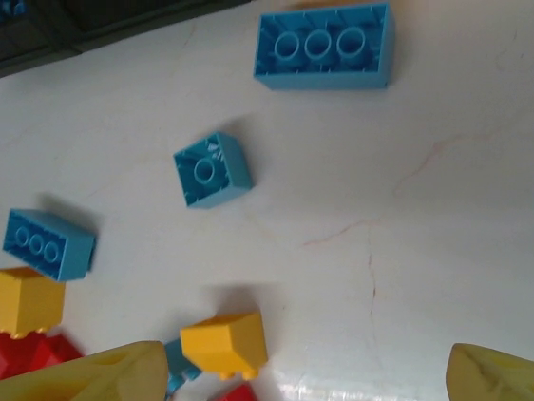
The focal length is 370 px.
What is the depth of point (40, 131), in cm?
28.3
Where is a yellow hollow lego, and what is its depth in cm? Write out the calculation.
Pixel: (226, 344)
Edges: (184, 355), (264, 343)
Size in the image = √((264 - 184)² + (355 - 343)²) = 81 px
Physical size ≈ 4.3 cm
Depth = focal length × physical size / size in the image = 370 × 4.3 / 81 = 19.6 cm
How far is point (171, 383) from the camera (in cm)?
19.8
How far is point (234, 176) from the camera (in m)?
0.193
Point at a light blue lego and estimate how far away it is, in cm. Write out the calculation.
Pixel: (55, 247)
Edges: (35, 269), (59, 218)
Size in the image = √((59 - 35)² + (269 - 218)²) = 56 px
Physical size ≈ 3.8 cm
Depth = focal length × physical size / size in the image = 370 × 3.8 / 56 = 25.1 cm
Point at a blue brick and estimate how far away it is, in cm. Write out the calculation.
Pixel: (212, 166)
Edges: (199, 140), (223, 202)
Size in the image = √((223 - 199)² + (202 - 140)²) = 66 px
Physical size ≈ 3.5 cm
Depth = focal length × physical size / size in the image = 370 × 3.5 / 66 = 19.6 cm
